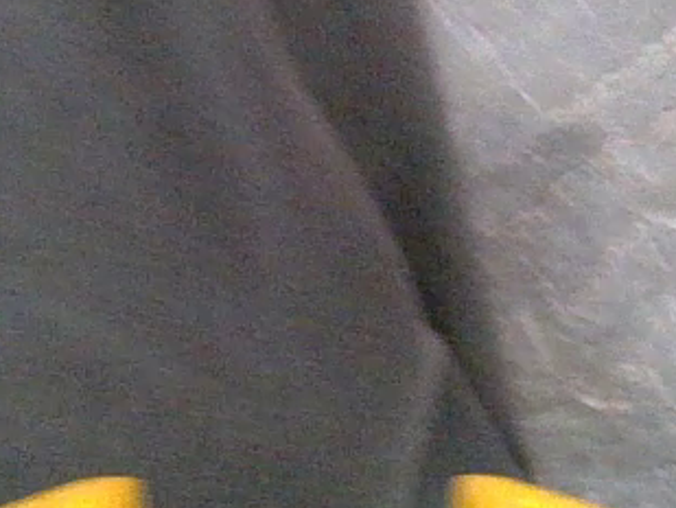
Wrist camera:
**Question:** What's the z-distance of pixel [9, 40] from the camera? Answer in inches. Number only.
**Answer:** 6.0

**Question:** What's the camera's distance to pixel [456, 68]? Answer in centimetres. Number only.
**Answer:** 14.1

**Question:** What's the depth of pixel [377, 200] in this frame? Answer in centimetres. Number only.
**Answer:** 14.4

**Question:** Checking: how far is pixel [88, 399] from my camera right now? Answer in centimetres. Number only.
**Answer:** 15.4

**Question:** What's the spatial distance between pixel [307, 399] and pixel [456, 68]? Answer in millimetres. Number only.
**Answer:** 61

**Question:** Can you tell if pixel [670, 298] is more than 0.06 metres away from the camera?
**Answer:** yep

